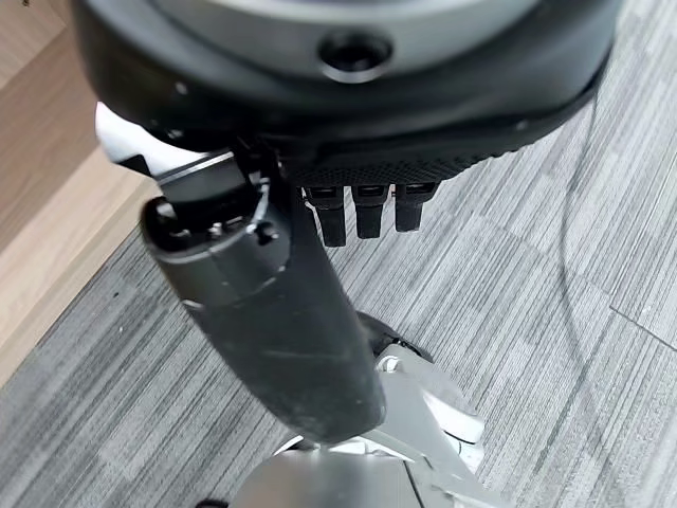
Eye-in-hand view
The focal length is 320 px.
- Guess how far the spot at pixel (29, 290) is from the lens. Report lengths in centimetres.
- 29.8 centimetres.
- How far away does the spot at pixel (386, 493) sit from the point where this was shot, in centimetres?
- 12.5 centimetres.
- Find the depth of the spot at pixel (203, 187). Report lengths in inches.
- 2.4 inches.
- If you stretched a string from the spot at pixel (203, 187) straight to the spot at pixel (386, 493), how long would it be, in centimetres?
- 13.1 centimetres.
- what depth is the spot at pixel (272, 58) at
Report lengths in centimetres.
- 4.1 centimetres.
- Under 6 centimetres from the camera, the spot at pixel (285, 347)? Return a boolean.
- False
